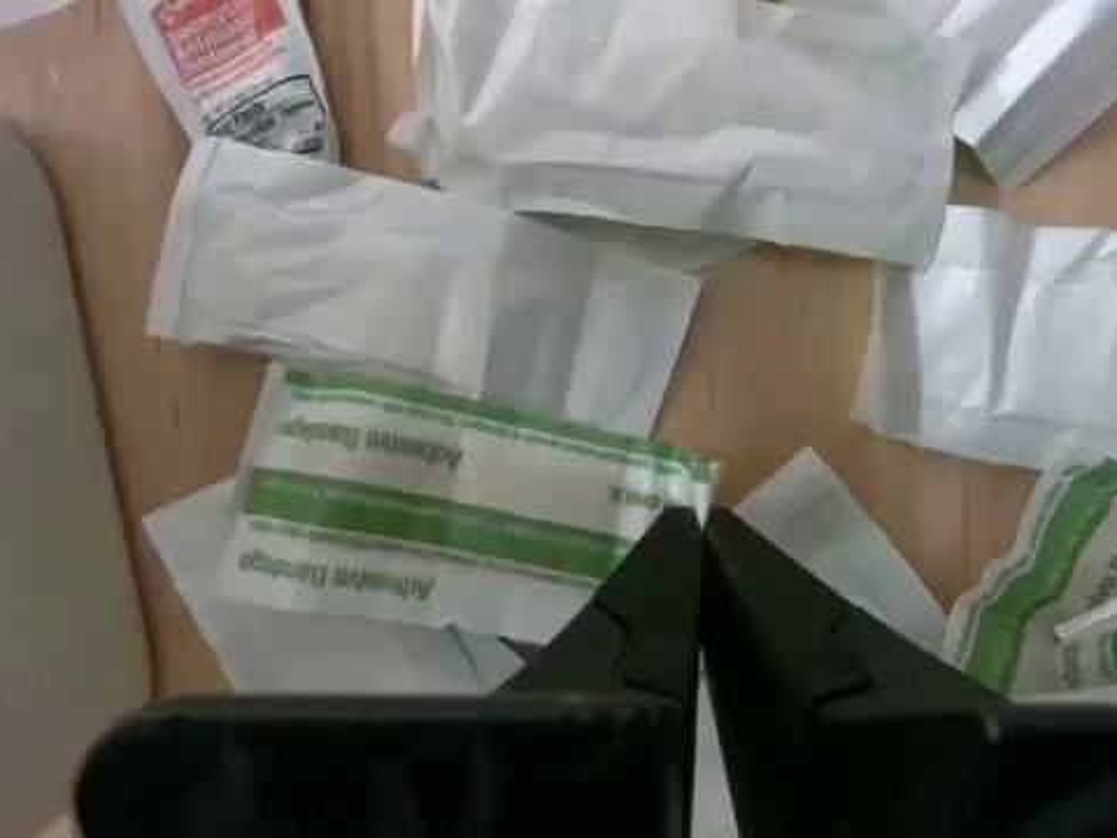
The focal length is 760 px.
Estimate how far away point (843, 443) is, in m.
0.111
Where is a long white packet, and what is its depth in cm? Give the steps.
Position in the image: (736, 117)
Opposite edges: (416, 76), (949, 147)
Apparent span = sqrt((949 - 416)^2 + (147 - 76)^2) = 538 px
Physical span: about 7.7 cm
Distance from the camera = focal length * physical span / apparent span = 760 * 7.7 / 538 = 10.9 cm
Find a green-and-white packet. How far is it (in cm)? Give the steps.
Position in the image: (447, 510)
Opposite edges: (450, 622), (486, 403)
Apparent span = sqrt((486 - 450)^2 + (622 - 403)^2) = 222 px
Physical span: about 3.4 cm
Distance from the camera = focal length * physical span / apparent span = 760 * 3.4 / 222 = 11.6 cm
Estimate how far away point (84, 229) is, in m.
0.127
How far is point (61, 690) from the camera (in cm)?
11.5
